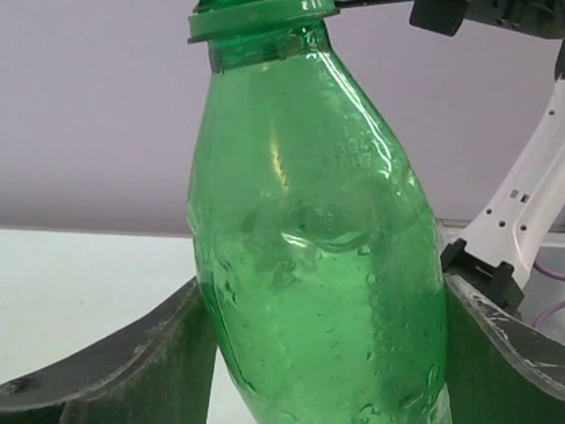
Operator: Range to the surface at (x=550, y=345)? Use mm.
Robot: ~89 mm
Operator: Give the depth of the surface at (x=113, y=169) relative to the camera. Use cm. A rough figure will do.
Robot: ~80 cm
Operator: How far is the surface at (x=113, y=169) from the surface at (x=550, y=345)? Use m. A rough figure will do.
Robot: ~0.77 m
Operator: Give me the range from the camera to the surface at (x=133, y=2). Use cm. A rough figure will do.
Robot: ~68 cm
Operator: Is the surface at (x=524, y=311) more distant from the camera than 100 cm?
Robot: Nope
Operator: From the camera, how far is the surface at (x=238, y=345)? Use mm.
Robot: ~124 mm
